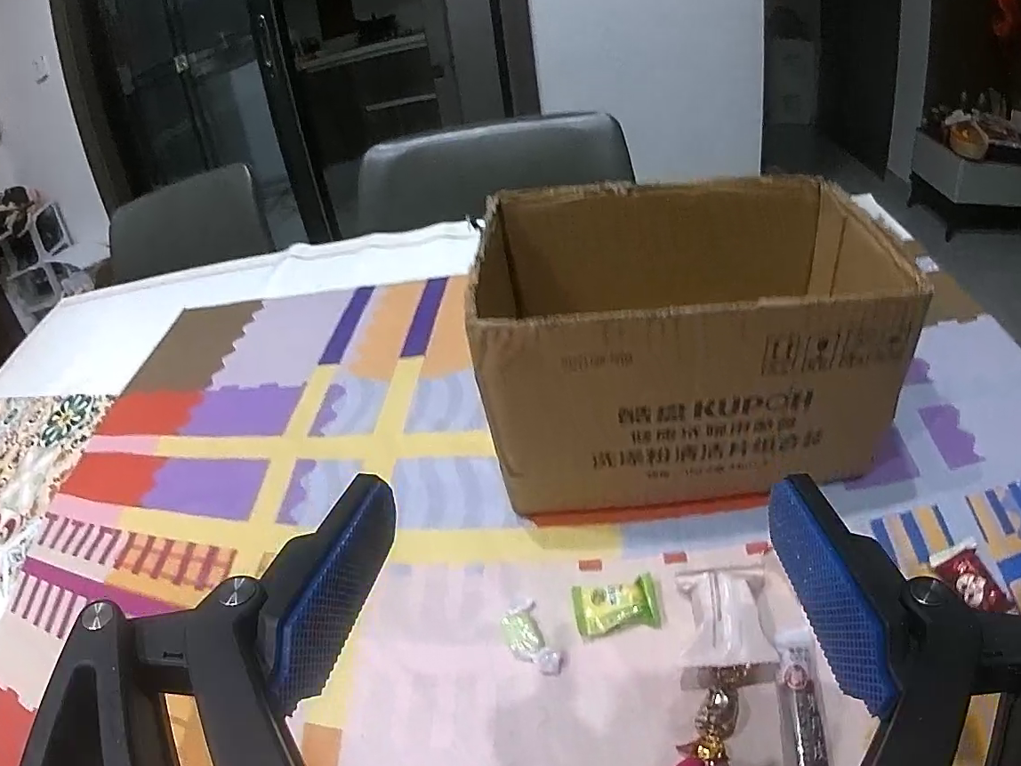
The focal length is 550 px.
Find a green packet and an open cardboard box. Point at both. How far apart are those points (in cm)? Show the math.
Green packet: at (616, 608), depth ≈ 26.6 cm
Open cardboard box: at (703, 342), depth ≈ 24.3 cm
Difference in the image plane ≈ 14.7 cm
Depth difference = 26.6 - 24.3 = 2.3 cm
Straight-line distance = √(difference in the image plane² + depth difference²) = √(14.7² + 2.3²) = 14.9 cm
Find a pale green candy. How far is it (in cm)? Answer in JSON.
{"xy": [526, 635], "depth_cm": 25.9}
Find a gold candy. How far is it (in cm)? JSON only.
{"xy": [714, 724], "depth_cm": 20.5}
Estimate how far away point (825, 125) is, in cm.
312.9
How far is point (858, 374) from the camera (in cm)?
25.9
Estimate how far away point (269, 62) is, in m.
1.24
